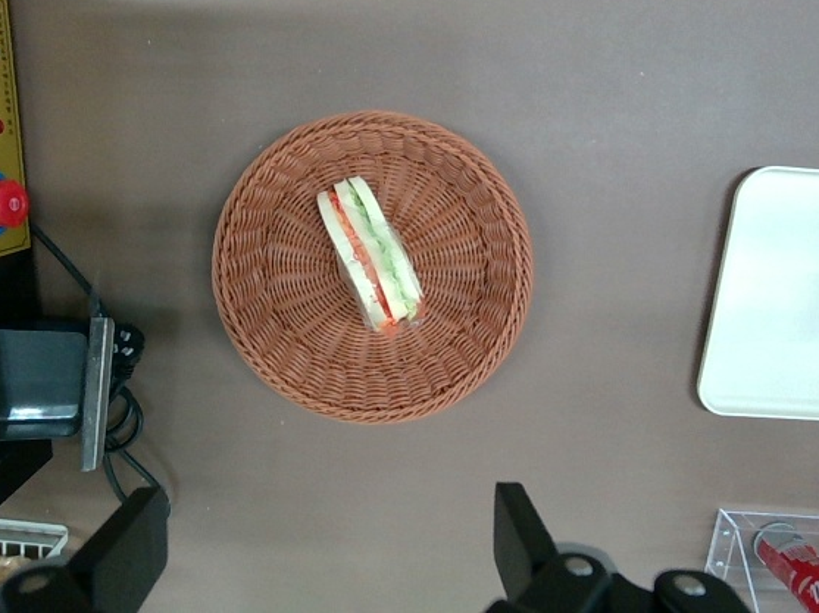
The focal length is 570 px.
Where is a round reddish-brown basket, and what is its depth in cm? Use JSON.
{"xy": [274, 334], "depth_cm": 56.1}
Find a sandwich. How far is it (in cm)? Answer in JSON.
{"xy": [369, 253], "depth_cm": 47.5}
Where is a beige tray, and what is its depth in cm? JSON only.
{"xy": [799, 306], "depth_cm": 58.8}
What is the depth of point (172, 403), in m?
0.603
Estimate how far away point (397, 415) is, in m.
0.548
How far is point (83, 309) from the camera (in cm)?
57.9
